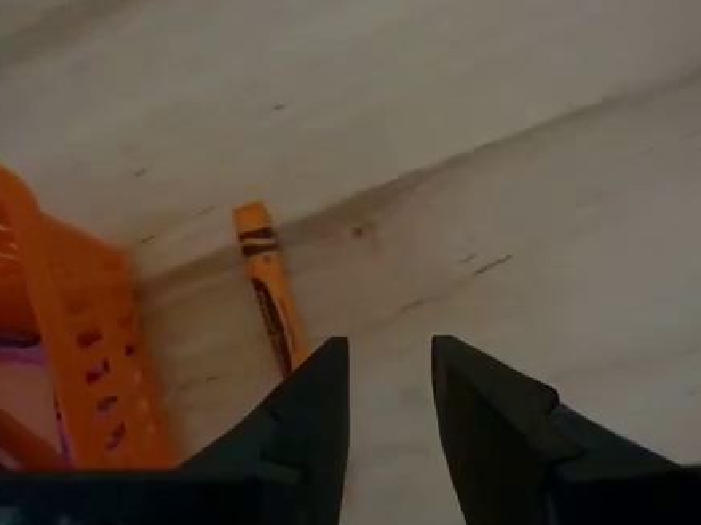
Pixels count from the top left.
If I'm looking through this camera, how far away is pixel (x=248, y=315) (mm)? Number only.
141
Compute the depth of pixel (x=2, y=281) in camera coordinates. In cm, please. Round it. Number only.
13
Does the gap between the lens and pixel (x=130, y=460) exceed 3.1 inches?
yes
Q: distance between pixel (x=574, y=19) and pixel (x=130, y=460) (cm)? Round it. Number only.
15
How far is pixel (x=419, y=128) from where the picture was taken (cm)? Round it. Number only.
14
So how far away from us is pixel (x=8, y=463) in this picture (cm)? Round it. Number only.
14
